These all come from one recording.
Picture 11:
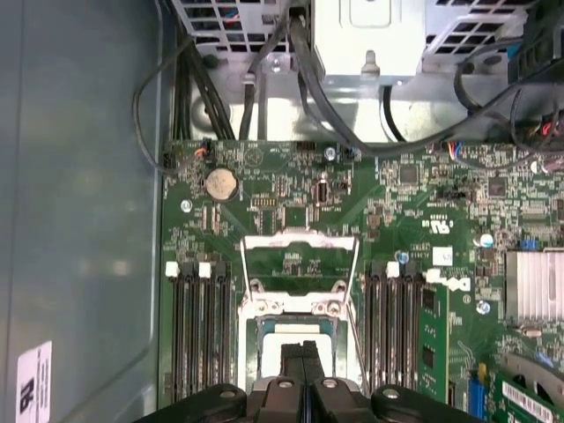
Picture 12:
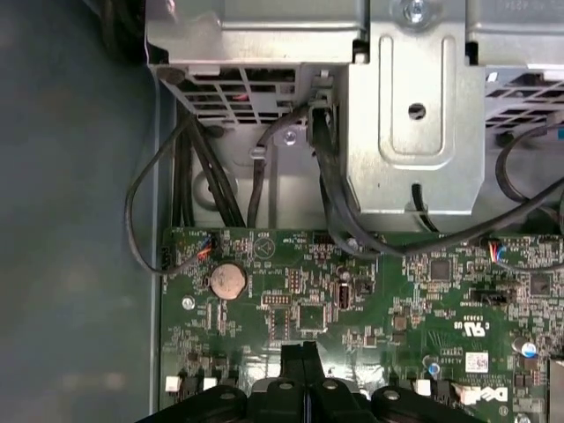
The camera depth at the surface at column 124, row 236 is 0.165 meters.
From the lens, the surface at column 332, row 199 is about 0.138 meters away.
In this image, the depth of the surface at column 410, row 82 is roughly 0.122 meters.
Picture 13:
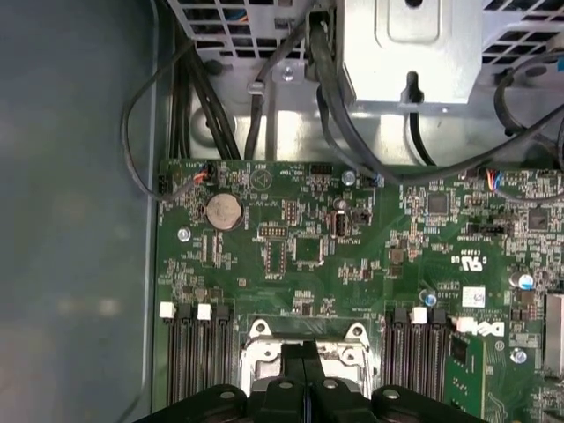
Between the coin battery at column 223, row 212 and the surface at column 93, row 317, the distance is 0.083 meters.
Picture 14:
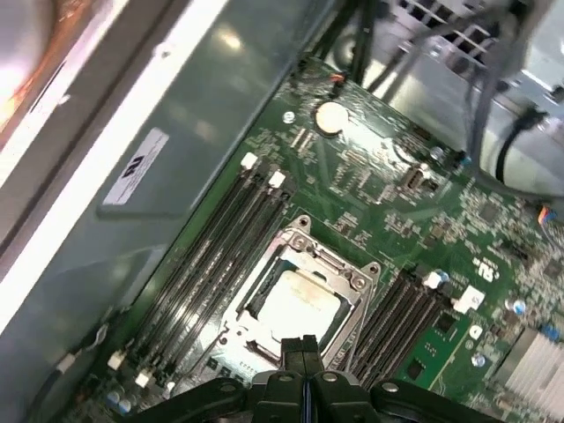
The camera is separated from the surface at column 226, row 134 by 0.199 meters.
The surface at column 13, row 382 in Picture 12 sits 0.098 meters from the camera.
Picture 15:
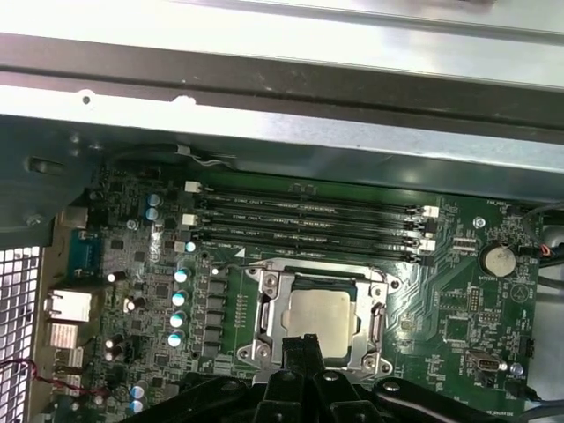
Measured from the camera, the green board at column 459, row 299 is 0.230 meters away.
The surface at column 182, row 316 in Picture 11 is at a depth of 0.227 meters.
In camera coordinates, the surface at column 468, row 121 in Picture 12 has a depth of 0.121 meters.
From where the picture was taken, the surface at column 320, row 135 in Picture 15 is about 0.081 meters away.
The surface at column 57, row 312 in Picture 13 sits 0.122 meters from the camera.
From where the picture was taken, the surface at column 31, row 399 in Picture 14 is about 0.169 meters away.
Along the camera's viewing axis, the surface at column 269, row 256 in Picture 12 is 0.204 meters out.
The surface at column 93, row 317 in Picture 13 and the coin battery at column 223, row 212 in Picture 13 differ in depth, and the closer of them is the surface at column 93, row 317 in Picture 13.
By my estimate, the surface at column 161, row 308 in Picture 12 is 0.206 meters from the camera.
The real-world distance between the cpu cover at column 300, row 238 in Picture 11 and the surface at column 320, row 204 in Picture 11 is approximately 0.026 meters.
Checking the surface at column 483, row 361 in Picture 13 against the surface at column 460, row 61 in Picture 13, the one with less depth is the surface at column 460, row 61 in Picture 13.
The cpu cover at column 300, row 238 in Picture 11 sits 0.223 meters from the camera.
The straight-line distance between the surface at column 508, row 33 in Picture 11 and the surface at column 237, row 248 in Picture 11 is 0.213 meters.
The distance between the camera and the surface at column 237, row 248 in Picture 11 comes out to 0.230 meters.
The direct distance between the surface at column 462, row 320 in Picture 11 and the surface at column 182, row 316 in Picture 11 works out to 0.181 meters.
